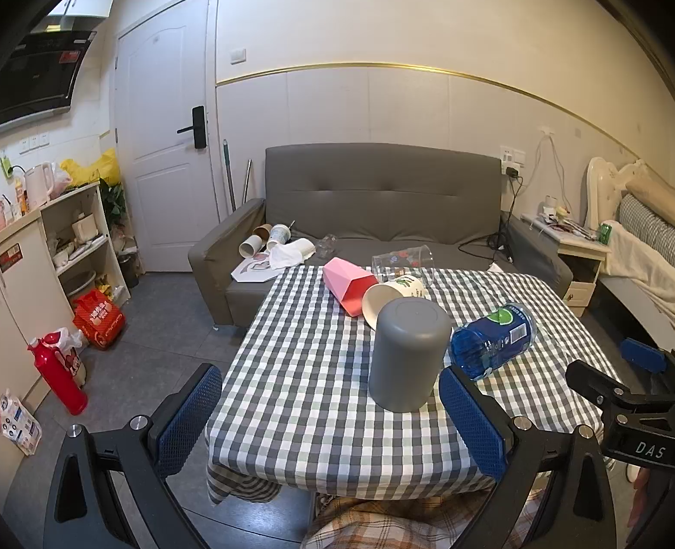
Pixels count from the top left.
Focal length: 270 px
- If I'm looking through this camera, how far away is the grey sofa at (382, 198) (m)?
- 1.172 m
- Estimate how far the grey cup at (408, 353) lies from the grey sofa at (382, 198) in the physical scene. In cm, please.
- 106.3 cm
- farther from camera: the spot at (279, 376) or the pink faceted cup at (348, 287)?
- the pink faceted cup at (348, 287)
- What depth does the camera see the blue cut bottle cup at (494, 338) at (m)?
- 0.242 m
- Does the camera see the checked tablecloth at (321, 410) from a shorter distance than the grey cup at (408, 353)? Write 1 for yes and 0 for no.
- 0
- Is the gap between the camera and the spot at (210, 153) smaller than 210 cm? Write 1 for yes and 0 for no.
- 1
